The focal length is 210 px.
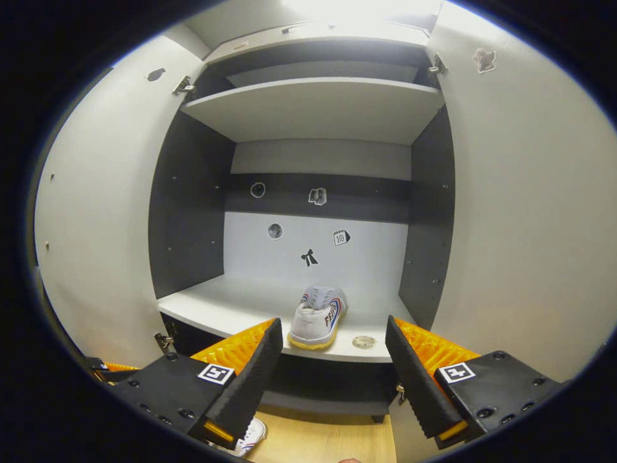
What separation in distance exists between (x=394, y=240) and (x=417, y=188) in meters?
0.148

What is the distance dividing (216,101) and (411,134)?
0.415 m

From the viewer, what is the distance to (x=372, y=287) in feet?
1.530

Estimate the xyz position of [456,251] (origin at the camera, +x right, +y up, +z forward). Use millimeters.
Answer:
(161, -24, 181)

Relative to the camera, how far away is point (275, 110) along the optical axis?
34.3 cm

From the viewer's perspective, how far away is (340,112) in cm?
33.5

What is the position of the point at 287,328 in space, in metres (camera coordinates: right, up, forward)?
(-0.038, -0.175, 0.294)

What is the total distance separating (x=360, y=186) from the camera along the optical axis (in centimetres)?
45.6

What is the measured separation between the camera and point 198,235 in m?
0.436

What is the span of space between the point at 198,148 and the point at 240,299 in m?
0.389

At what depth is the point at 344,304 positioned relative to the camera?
13.17 inches

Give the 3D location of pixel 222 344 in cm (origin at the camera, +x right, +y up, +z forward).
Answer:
(-5.5, -7.5, 9.8)

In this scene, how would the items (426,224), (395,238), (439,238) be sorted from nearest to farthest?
(439,238) < (426,224) < (395,238)

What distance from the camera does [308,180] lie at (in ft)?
1.571

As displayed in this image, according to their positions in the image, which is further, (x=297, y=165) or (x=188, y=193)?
(x=297, y=165)

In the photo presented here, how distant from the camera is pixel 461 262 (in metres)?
0.167

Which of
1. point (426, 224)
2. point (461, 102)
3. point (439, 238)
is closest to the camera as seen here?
point (461, 102)

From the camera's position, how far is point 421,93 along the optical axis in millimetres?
218

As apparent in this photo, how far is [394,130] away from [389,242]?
0.969ft

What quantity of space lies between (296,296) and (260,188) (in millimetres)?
310

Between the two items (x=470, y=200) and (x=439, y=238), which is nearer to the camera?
(x=470, y=200)

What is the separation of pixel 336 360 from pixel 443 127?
1.379 feet
